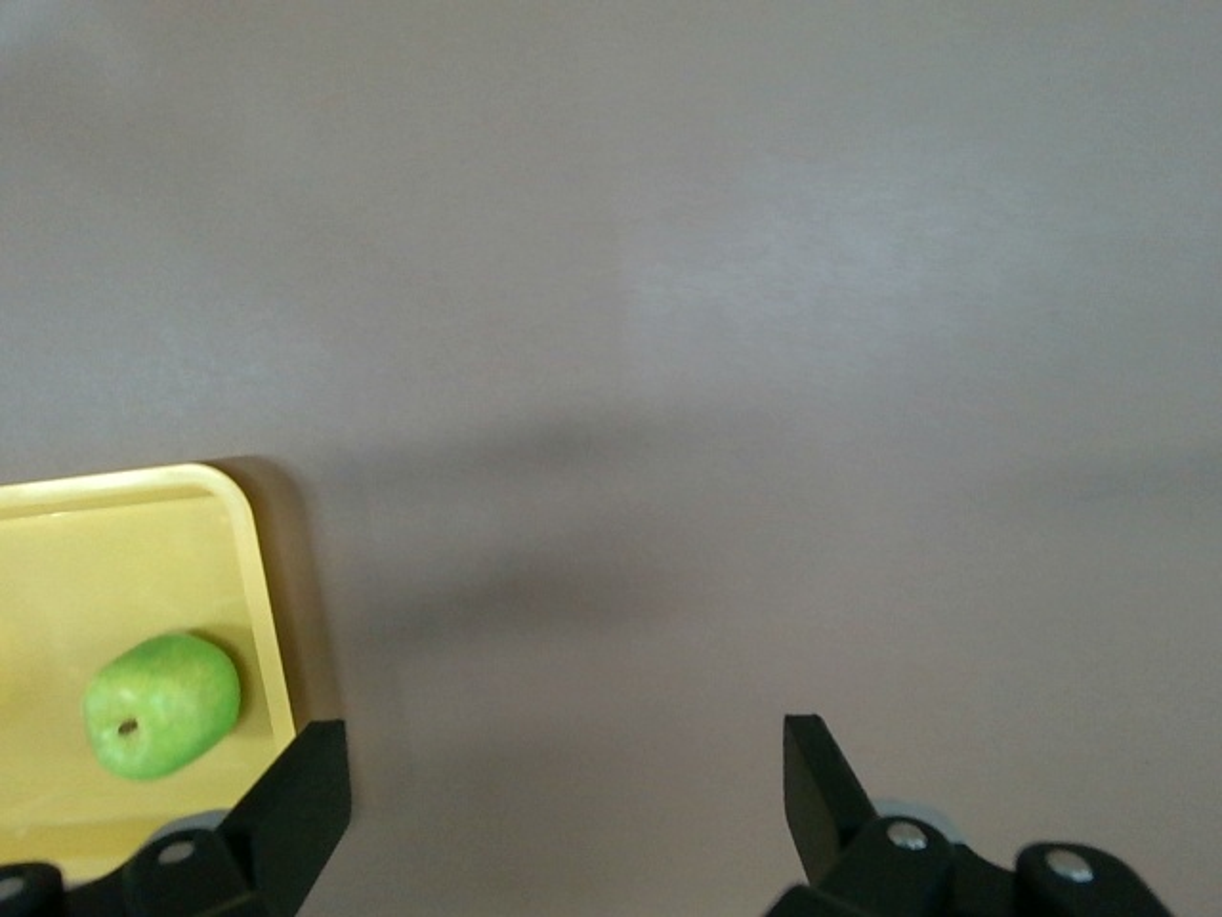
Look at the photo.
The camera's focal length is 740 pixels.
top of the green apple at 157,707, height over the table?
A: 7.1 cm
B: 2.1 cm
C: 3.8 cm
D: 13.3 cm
A
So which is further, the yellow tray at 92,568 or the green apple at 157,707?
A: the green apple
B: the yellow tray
B
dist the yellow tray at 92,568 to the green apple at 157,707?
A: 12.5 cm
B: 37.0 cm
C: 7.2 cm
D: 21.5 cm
A
